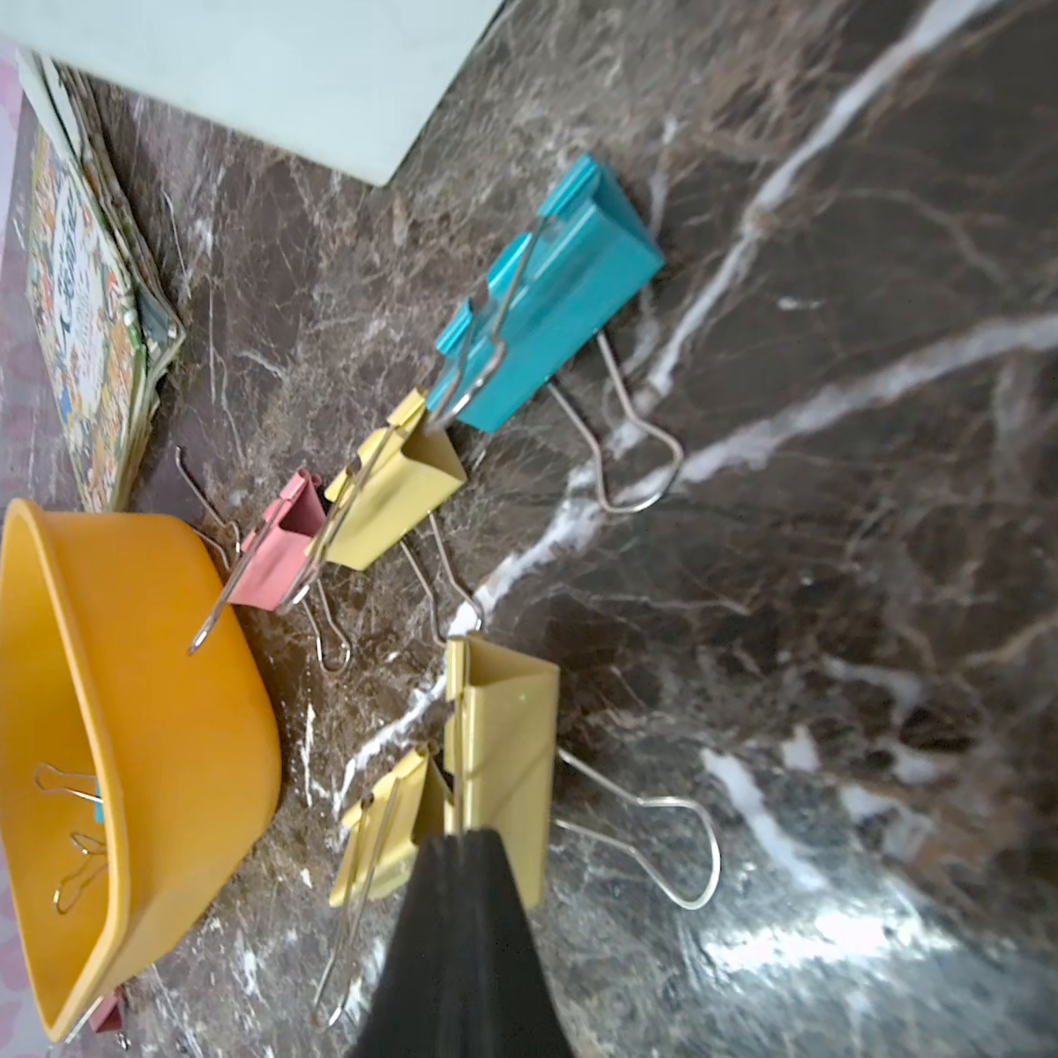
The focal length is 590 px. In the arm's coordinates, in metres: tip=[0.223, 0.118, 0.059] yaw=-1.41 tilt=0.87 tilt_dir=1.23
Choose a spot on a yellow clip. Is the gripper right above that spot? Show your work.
Yellow clip: at (500, 685)
Spot straight below the gripper: (619, 766)
Offset right in the picture ~ -0.010 m
Offset up in the picture ~ 0.020 m
Picture right, in the arm's axes = (cos(yaw), sin(yaw)) = (cos(-1.41), sin(-1.41)) = (0.160, -0.987)
Picture up, in the arm's axes = (-sin(yaw), cos(yaw)) = (0.987, 0.160)
Move = offset right * picture right + offset up * picture up = -0.010 * (0.160, -0.987) + 0.020 * (0.987, 0.160) = (0.018, 0.013) m
Target = tip + move = (0.223, 0.118) + (0.018, 0.013) = (0.241, 0.131) m
Distance to move = sqrt(0.018**2 + 0.013**2) = 0.022 m
Lined up (within 0.02 m)? 0.022 >= 0.02, so no
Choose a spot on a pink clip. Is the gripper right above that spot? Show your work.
Pink clip: at (271, 570)
Spot straight below the gripper: (619, 766)
Offset right in the picture ~ -0.119 m
Offset up in the picture ~ 0.028 m
Picture right, in the arm's axes = (cos(yaw), sin(yaw)) = (cos(-1.41), sin(-1.41)) = (0.160, -0.987)
Picture up, in the arm's axes = (-sin(yaw), cos(yaw)) = (0.987, 0.160)
Move = offset right * picture right + offset up * picture up = -0.119 * (0.160, -0.987) + 0.028 * (0.987, 0.160) = (0.009, 0.122) m
Target = tip + move = (0.223, 0.118) + (0.009, 0.122) = (0.232, 0.240) m
Distance to move = sqrt(0.009**2 + 0.122**2) = 0.122 m
Lined up (within 0.02 m)? 0.122 >= 0.02, so no
